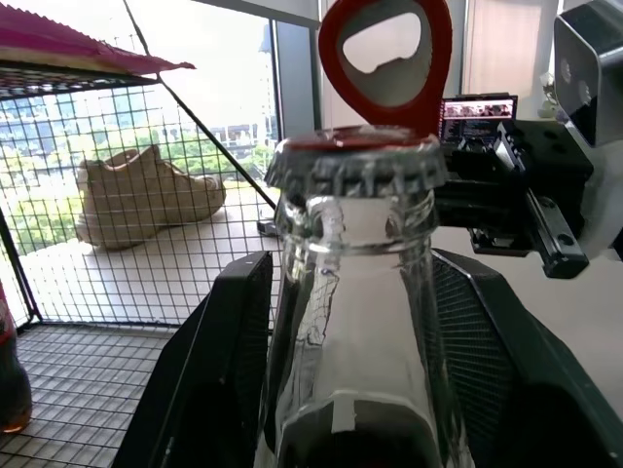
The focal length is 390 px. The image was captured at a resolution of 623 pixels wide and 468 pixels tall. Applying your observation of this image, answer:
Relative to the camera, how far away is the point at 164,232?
602 millimetres

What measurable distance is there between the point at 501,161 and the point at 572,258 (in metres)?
0.055

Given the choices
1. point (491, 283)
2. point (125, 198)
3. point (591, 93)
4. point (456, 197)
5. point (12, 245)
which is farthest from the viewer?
point (125, 198)

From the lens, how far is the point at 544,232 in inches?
5.87

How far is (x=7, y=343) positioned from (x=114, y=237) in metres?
0.323

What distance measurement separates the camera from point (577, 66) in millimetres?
130

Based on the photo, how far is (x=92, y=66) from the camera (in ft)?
0.654

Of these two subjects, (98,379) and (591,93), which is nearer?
(591,93)

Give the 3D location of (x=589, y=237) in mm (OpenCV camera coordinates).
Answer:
(118, 1, 163)

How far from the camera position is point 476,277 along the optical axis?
0.245ft

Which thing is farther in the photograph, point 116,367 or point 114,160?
point 114,160

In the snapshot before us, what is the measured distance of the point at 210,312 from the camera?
7.1cm

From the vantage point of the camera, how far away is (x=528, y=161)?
159mm

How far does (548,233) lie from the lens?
14.8 centimetres

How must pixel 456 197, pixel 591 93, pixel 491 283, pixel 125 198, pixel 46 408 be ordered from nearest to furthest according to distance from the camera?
pixel 491 283 → pixel 591 93 → pixel 456 197 → pixel 46 408 → pixel 125 198

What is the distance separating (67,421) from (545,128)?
0.314 metres

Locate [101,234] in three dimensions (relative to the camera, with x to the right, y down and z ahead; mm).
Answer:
(-282, -2, 509)

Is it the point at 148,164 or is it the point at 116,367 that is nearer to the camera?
the point at 116,367

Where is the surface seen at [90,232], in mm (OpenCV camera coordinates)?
(-297, -4, 506)

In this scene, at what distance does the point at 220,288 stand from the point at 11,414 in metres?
0.232

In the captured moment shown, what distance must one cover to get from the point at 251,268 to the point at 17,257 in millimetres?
353

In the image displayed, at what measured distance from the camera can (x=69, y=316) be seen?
358 mm
